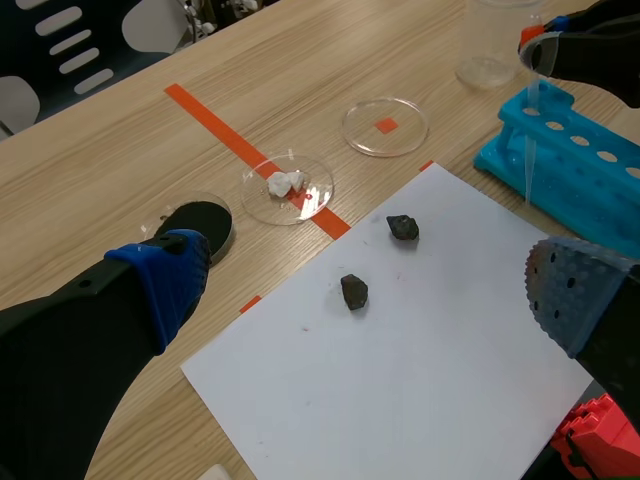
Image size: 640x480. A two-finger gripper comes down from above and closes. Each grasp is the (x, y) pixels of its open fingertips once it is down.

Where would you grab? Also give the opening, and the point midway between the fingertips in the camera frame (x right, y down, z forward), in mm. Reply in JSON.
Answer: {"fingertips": [[329, 296], [380, 292]], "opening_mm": 41, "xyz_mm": [25, 38, 313]}

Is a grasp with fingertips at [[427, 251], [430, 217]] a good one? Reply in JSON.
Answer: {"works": false, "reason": "misses"}

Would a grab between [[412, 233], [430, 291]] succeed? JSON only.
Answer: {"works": false, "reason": "finger_hits_object"}

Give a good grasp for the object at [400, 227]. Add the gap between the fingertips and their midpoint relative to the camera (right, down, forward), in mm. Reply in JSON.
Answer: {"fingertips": [[397, 207], [408, 260]], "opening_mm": 57, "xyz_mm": [69, -12, 343]}

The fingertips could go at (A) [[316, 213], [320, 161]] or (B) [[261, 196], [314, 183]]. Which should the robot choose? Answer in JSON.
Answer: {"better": "B", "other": "misses"}

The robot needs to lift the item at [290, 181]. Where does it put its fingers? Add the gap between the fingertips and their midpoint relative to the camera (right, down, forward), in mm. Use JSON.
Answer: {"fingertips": [[285, 171], [287, 206]], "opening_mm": 45, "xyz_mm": [-36, -57, 382]}

